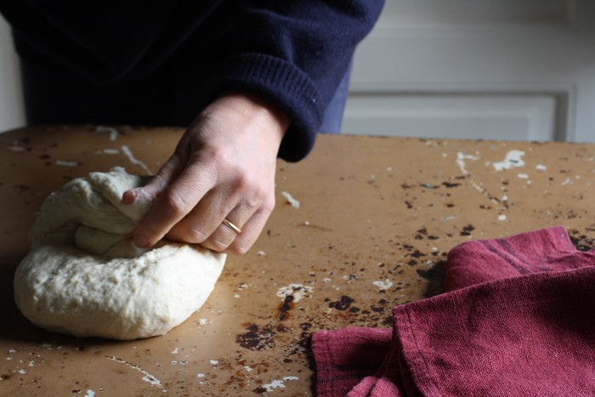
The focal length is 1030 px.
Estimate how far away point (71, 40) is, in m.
1.247
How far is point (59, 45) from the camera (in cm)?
124.8
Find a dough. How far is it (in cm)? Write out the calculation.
Position in the image: (107, 266)
Opposite edges: (31, 241), (206, 297)
Size in pixels = sqrt((206 - 31)^2 + (297 - 241)^2) = 184 px
Physical size ≈ 16.5 cm
Distance from the camera = focal length * physical size / size in pixels = 1030 * 16.5 / 184 = 92.4 cm
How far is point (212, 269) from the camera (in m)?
0.953
